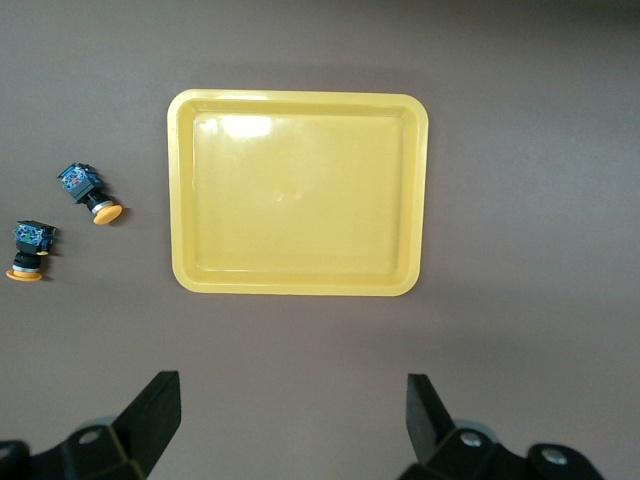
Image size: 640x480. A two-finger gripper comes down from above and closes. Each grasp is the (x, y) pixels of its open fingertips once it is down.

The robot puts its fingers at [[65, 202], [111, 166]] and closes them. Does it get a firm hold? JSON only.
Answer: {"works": true}

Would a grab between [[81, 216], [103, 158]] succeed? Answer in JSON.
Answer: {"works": true}

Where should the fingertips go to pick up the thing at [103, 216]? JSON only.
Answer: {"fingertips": [[79, 208], [111, 180]]}

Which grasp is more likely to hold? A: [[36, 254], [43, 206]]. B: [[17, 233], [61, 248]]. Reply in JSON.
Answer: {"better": "B", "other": "finger_hits_object"}

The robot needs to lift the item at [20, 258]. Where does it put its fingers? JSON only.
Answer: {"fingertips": [[10, 242], [68, 253]]}

